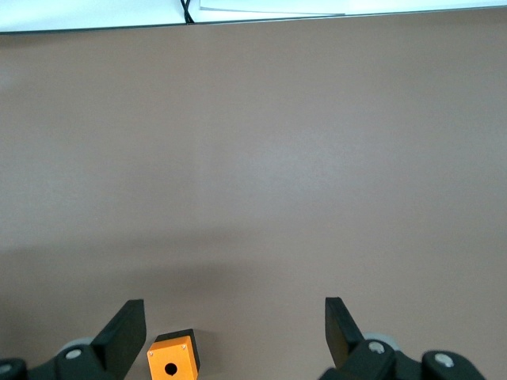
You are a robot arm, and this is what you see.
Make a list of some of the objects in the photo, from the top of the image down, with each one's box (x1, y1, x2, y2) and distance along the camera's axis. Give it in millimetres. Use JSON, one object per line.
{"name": "white paper sheet", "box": [189, 0, 327, 22], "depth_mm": 586}
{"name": "orange and black box", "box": [147, 329, 200, 380], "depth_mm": 534}

